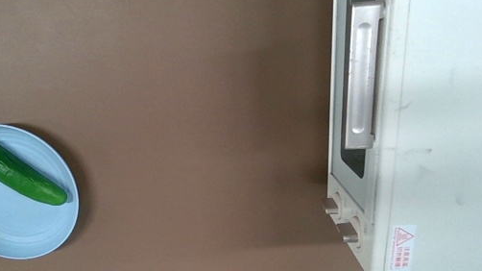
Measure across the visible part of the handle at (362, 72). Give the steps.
Actual span ≈ 13.1 cm
Edge pixels: (356, 148), (368, 2)
Apparent span = √((368 − 356)² + (148 − 2)²) = 146 px
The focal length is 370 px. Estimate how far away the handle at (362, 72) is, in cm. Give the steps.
Distance = focal length × actual span ÷ apparent span = 370 × 13.1 ÷ 146 = 33.2 cm
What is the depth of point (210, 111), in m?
0.545
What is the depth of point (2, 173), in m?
0.541
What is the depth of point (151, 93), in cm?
53.8
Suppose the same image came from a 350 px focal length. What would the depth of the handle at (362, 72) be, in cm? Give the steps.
Distance = focal length × actual span ÷ apparent span = 350 × 13.1 ÷ 146 = 31.4 cm
